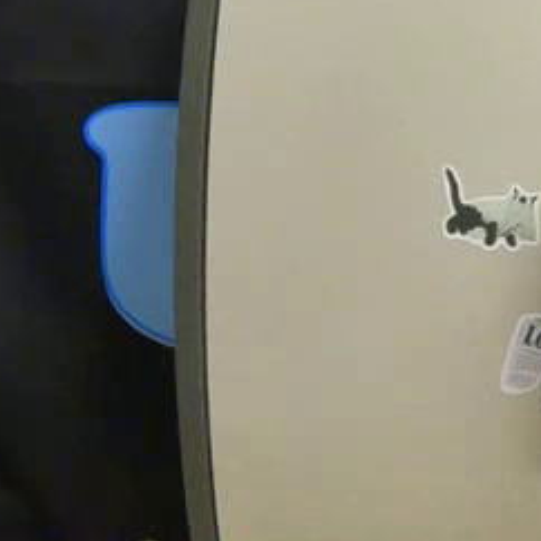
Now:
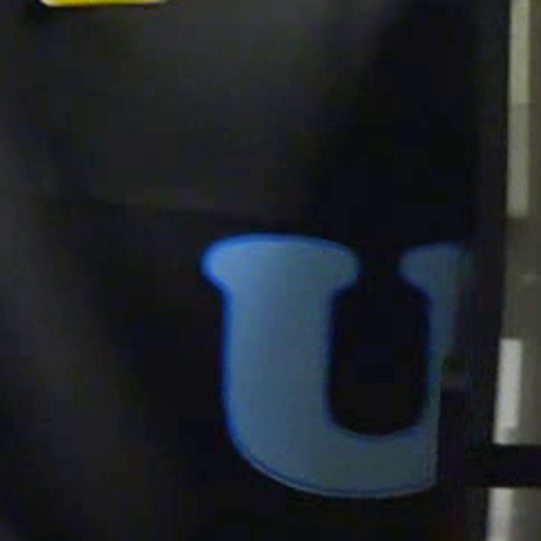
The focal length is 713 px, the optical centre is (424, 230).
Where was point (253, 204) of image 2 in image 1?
[135, 75]
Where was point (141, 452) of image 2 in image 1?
[34, 312]
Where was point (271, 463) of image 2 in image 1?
[139, 317]
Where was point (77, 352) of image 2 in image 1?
out of view
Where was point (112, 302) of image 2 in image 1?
[11, 174]
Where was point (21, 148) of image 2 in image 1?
out of view
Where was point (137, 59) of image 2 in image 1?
out of view
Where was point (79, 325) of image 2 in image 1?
out of view
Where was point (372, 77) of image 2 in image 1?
out of view
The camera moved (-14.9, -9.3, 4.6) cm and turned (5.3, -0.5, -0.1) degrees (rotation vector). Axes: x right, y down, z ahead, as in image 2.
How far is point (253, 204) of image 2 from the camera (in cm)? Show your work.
In image 1: (135, 75)
Lens distortion: too large to triangulate
Depth ≈ 70.8 cm
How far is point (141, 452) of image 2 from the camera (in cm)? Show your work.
In image 1: (34, 312)
Lens distortion: too large to triangulate
Depth ≈ 69.1 cm
